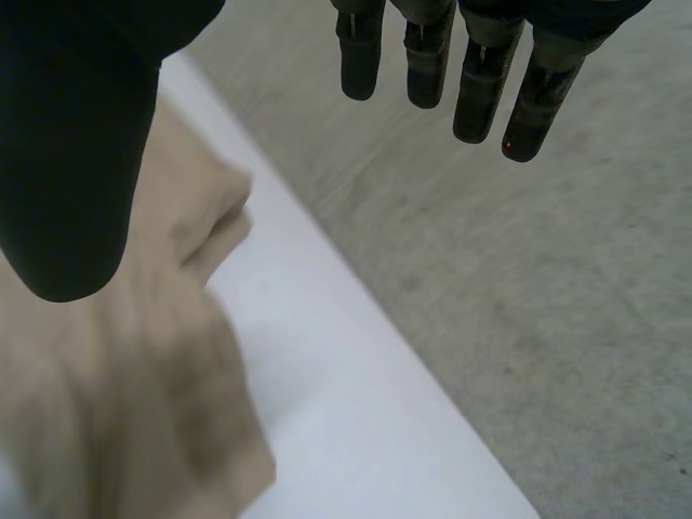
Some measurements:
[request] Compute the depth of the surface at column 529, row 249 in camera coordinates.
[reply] 633 millimeters
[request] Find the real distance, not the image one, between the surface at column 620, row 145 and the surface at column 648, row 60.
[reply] 110 millimeters
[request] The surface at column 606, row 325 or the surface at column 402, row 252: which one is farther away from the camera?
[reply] the surface at column 402, row 252
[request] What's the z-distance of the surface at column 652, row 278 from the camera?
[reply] 571 millimeters
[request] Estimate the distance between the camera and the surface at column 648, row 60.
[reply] 548 millimeters
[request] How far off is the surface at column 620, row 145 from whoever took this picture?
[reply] 571 millimeters
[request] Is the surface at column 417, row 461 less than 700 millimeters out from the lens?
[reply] yes
